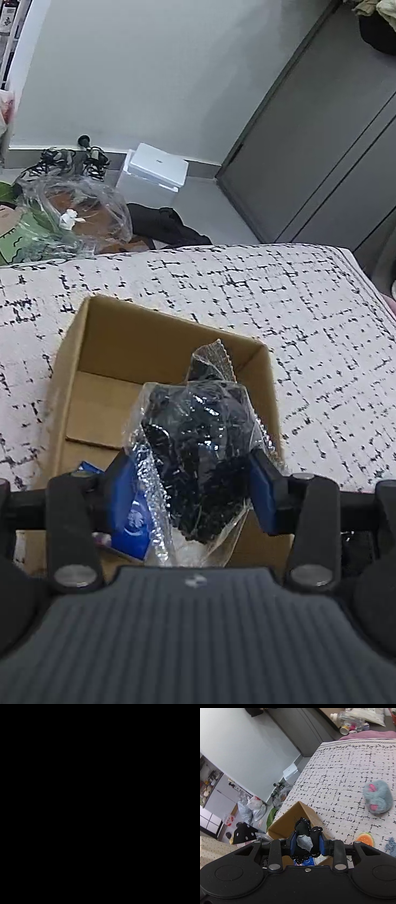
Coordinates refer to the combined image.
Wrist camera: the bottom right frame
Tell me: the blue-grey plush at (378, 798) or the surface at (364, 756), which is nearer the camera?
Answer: The blue-grey plush at (378, 798).
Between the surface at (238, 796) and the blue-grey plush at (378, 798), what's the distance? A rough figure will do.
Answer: About 68 inches.
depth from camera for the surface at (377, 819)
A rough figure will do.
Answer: About 10 inches.
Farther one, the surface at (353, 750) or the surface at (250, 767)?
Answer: The surface at (250, 767).
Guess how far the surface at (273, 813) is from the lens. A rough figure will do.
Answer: About 53 inches.
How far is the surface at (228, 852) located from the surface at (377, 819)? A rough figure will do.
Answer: About 33 inches.
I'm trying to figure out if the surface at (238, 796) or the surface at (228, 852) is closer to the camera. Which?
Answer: The surface at (228, 852).
